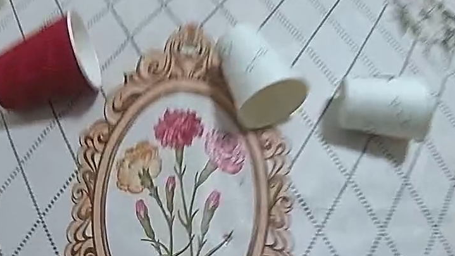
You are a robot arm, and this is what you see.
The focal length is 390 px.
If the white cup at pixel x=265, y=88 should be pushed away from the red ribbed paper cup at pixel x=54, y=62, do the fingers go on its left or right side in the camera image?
left
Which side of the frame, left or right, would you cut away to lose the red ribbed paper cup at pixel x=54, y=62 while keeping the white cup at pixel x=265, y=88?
left
